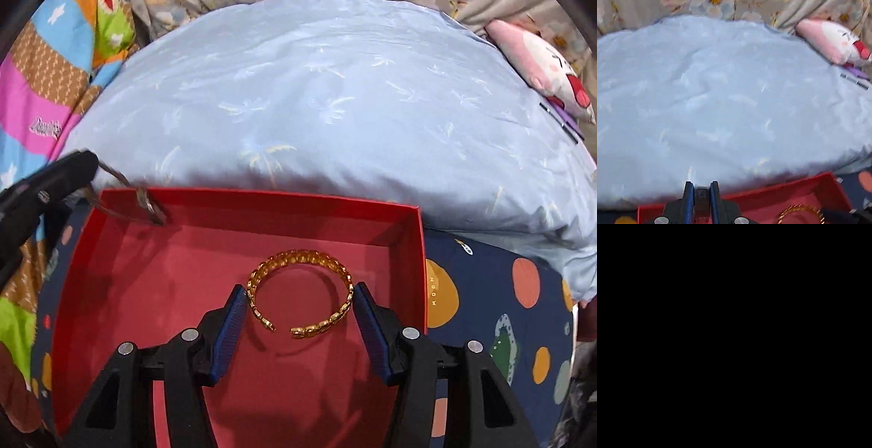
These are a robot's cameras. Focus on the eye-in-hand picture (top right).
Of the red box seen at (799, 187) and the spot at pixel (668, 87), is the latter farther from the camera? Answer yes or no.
Yes
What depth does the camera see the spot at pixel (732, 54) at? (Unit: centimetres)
The camera is 56.6 centimetres from the spot at pixel (732, 54).
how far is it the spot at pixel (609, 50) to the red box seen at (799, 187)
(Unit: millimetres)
Estimated: 704 millimetres.
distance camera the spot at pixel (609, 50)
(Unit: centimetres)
Maybe 53.0 centimetres.
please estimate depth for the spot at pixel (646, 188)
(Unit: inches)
Maybe 6.7 inches.
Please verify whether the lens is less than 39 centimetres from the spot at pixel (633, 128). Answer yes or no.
Yes
